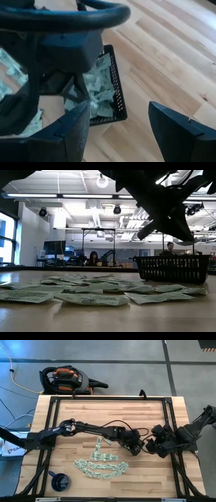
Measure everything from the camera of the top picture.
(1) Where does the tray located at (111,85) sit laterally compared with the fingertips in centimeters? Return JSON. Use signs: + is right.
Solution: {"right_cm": -0.2}
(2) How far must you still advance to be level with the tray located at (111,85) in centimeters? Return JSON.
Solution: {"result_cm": 18.5}
